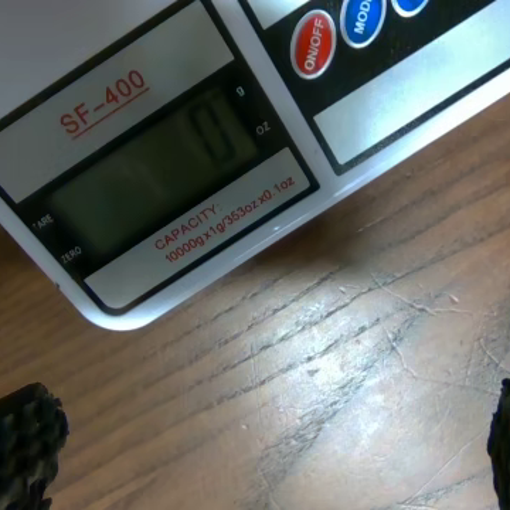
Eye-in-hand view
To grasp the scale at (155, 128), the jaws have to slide left.
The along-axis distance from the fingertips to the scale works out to 4.5 cm.
